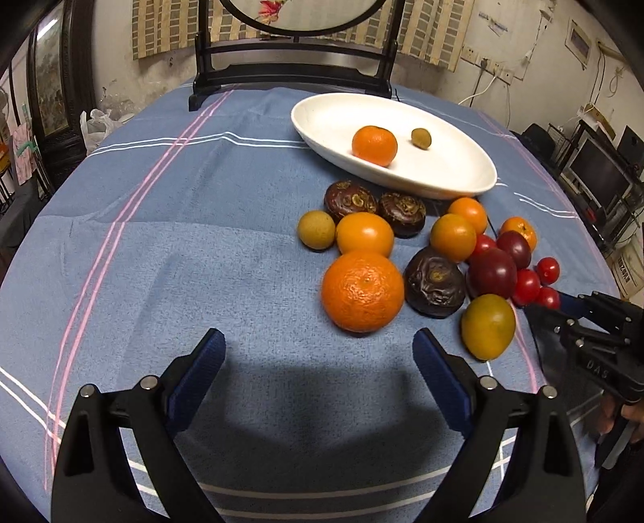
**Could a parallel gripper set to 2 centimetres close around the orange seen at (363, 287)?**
no

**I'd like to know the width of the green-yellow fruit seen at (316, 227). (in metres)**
Best guess: 0.025 metres.

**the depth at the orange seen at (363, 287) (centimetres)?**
It's roughly 11.7 centimetres from the lens.

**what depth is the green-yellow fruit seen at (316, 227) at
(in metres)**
It's about 0.155 metres away.

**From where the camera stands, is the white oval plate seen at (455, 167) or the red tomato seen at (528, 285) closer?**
The red tomato is nearer the lens.

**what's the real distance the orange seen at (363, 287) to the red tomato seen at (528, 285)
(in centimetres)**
Around 15.1 centimetres.

